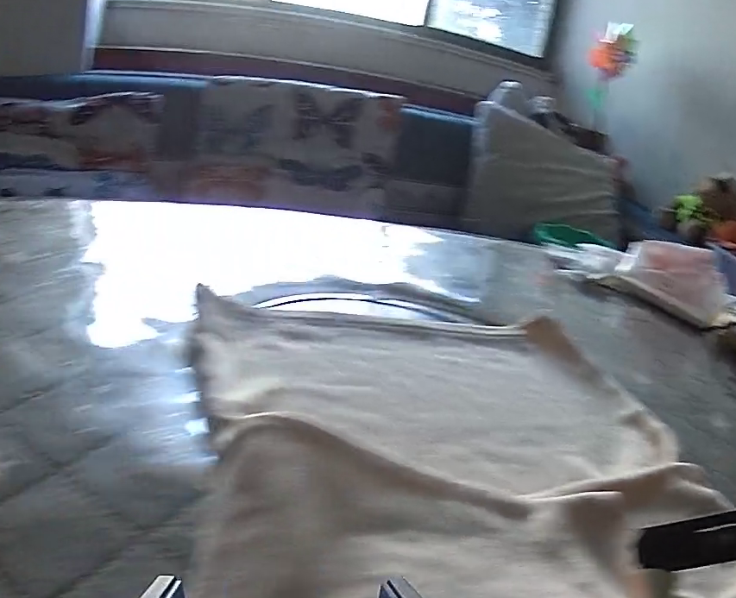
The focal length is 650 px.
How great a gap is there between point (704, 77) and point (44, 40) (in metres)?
2.249

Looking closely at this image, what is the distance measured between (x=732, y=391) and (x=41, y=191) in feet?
5.262

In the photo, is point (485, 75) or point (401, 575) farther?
point (485, 75)

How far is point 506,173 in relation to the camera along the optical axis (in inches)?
82.62

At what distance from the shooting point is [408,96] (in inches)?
97.03

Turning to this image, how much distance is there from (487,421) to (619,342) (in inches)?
9.79

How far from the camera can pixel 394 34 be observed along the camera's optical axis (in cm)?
264.6

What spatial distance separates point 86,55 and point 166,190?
1.858 feet

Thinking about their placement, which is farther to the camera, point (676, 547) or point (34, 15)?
point (34, 15)

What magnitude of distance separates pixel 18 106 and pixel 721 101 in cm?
228.3

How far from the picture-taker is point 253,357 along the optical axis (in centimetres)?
37.3

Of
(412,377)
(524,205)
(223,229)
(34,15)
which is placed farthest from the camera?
(524,205)

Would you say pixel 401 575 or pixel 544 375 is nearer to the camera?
pixel 401 575

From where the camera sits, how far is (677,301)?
0.662 metres

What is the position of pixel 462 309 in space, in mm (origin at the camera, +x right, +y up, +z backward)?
(78, -7, -529)

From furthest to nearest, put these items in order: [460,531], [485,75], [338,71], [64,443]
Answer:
[485,75]
[338,71]
[64,443]
[460,531]

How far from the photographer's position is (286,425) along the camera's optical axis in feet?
0.753

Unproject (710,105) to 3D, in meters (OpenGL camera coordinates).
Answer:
(1.255, 0.764, -2.046)

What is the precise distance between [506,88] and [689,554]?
228.0 centimetres

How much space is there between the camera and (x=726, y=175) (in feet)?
6.381

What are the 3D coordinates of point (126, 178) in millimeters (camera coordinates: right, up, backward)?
(-670, 366, -1722)

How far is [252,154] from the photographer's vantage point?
6.062ft

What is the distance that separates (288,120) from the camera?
186.3 centimetres
